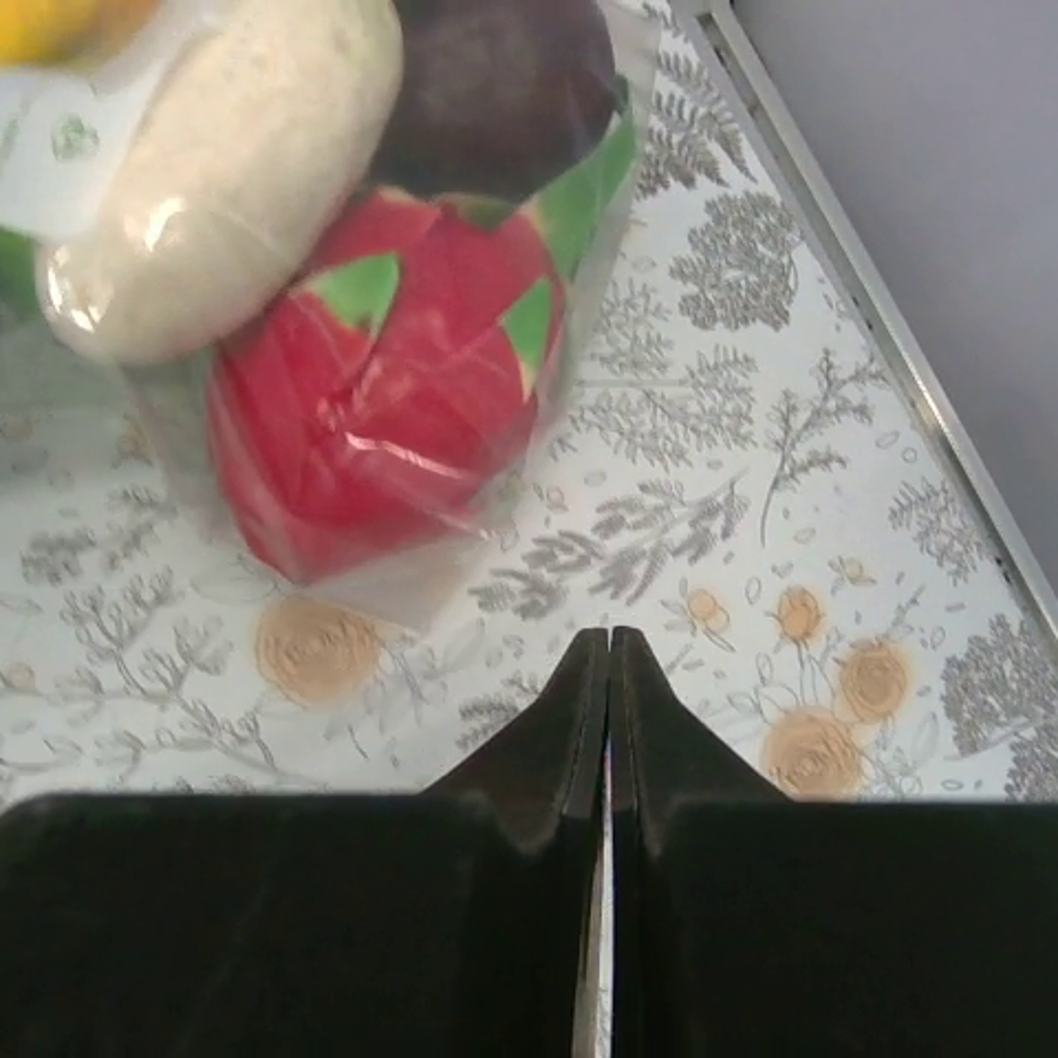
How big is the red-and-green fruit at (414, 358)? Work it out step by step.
Real size: about 12.4 cm
Endpoints: (246, 539), (534, 229)
Size in pixels = sqrt((534 - 246)^2 + (539 - 229)^2) = 423 px
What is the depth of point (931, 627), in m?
0.342
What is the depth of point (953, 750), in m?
0.335
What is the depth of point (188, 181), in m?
0.184
